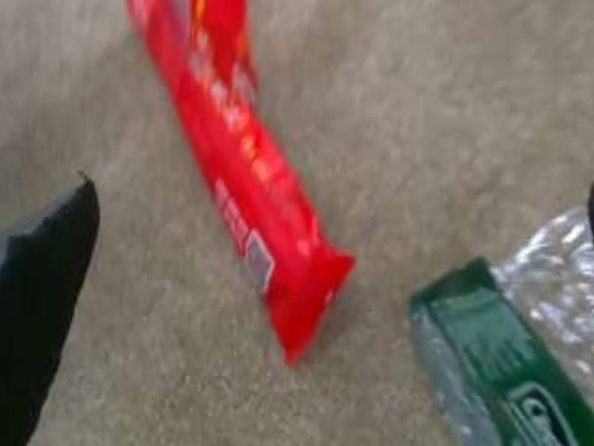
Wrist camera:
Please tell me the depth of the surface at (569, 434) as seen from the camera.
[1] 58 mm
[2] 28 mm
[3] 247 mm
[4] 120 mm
3
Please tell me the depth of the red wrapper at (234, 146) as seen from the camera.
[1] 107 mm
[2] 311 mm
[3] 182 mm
2
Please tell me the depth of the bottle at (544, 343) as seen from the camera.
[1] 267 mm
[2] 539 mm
1
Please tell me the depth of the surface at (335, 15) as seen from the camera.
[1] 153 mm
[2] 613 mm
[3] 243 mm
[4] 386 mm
4
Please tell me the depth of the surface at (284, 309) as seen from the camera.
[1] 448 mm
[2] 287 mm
2
